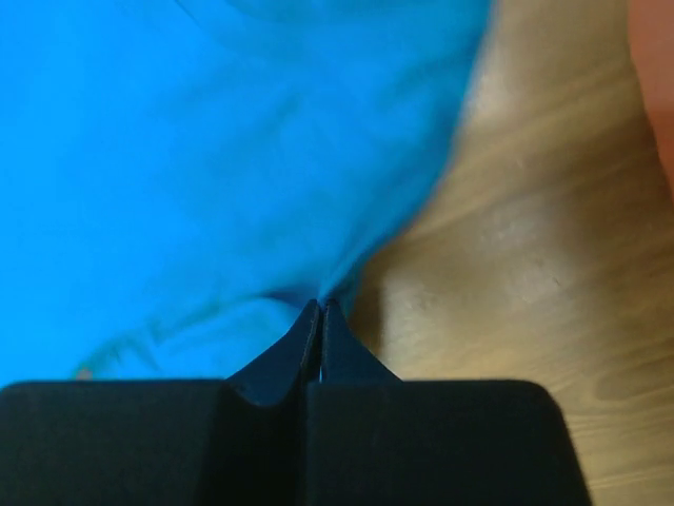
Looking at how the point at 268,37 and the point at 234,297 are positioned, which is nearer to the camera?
the point at 268,37

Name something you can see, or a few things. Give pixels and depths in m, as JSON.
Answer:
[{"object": "cloth", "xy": [211, 158], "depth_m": 0.195}]

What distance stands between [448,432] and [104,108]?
228 millimetres

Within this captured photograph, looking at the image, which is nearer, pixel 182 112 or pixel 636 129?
pixel 636 129

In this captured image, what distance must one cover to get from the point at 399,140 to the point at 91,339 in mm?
211

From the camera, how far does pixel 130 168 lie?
208 mm

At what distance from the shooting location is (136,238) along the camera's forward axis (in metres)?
0.218

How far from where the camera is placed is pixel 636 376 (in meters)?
0.175

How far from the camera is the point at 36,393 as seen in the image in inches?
1.33

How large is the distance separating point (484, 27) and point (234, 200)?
129 millimetres

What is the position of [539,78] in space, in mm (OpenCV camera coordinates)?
(76, -67, 156)

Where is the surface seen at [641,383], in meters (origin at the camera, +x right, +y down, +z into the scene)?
(0.130, 0.055, 0.175)

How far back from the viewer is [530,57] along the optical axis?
0.155 metres

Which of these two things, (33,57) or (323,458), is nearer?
(323,458)

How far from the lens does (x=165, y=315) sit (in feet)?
0.736

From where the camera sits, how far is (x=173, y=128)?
0.196m

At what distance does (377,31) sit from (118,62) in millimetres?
124

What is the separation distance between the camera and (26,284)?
245 millimetres
